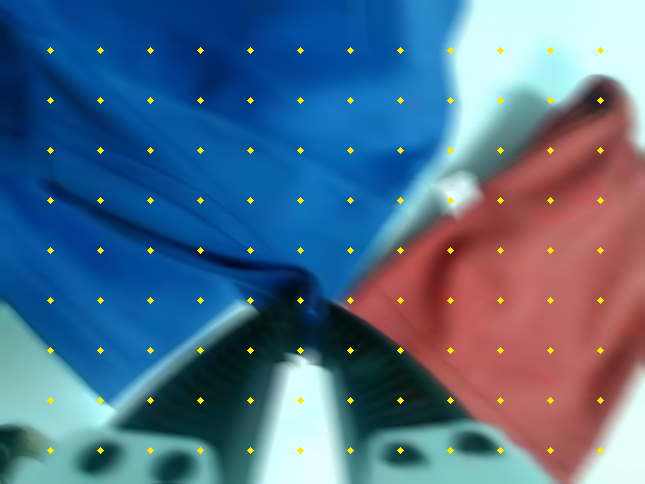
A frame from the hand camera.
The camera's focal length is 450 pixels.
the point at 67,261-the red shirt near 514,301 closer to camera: The point at 67,261
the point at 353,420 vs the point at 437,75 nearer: The point at 353,420
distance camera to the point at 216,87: 177 mm
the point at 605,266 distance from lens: 220 mm
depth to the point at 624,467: 273 mm
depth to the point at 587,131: 186 mm
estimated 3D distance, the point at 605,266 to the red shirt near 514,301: 49 mm
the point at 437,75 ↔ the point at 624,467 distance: 257 mm
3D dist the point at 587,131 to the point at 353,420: 162 mm
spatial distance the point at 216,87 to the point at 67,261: 89 mm
